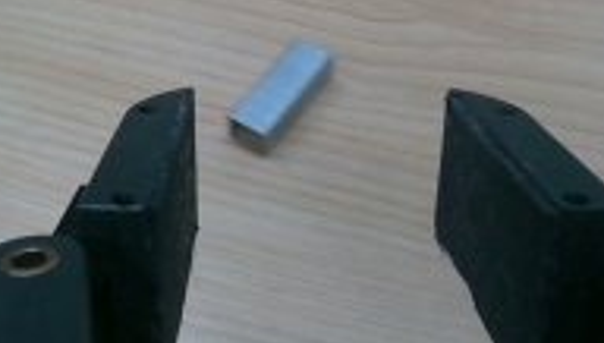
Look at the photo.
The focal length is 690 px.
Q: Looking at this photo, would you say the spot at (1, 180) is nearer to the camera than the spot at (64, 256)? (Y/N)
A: N.
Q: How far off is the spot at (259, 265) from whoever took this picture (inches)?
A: 6.7
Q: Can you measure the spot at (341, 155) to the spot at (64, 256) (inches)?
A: 4.9
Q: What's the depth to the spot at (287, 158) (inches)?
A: 7.4
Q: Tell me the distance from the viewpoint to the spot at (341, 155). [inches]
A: 7.4
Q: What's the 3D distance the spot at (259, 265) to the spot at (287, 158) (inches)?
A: 1.3
